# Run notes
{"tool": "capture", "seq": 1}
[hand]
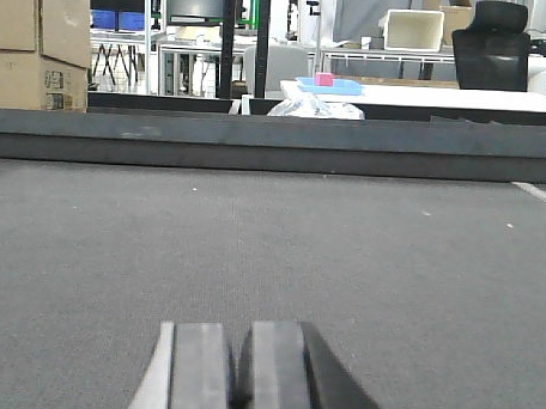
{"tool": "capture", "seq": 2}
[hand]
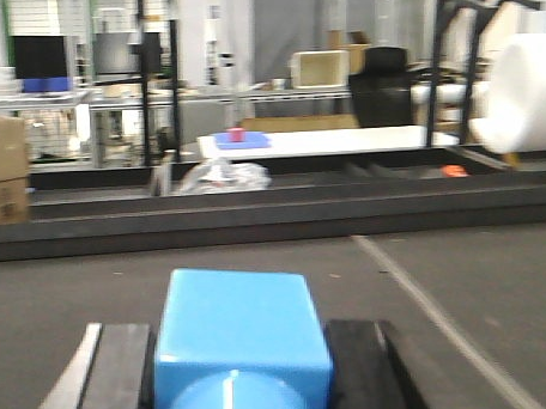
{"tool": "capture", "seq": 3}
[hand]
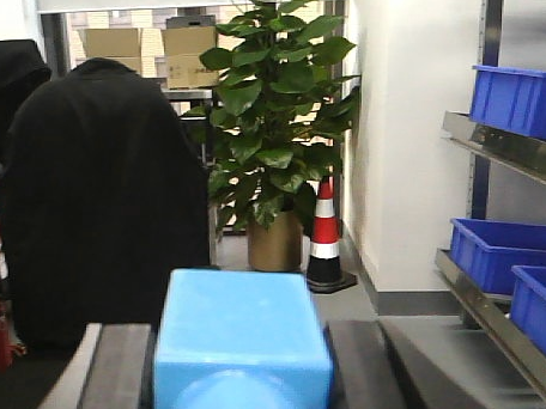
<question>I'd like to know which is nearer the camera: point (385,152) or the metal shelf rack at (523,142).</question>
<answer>the metal shelf rack at (523,142)</answer>
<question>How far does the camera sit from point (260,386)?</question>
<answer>8.8 cm</answer>
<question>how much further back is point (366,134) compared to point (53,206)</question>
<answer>117.2 cm</answer>
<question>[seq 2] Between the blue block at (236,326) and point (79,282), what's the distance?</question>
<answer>99.2 cm</answer>
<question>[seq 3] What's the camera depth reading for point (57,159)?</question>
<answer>148.2 cm</answer>
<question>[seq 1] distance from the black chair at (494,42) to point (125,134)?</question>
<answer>233.5 cm</answer>
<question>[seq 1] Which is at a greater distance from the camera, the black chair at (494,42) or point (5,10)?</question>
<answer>the black chair at (494,42)</answer>
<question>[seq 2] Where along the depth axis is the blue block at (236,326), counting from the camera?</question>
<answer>10.1 cm</answer>
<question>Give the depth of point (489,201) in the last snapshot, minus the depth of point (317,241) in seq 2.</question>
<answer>116.3 cm</answer>
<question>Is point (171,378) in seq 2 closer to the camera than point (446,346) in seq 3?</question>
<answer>yes</answer>
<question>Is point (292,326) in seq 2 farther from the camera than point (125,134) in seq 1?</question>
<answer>no</answer>
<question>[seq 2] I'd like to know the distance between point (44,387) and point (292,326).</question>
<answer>70.3 cm</answer>
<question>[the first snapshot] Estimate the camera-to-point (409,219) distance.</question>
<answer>74.6 cm</answer>
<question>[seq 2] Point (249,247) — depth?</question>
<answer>118.3 cm</answer>
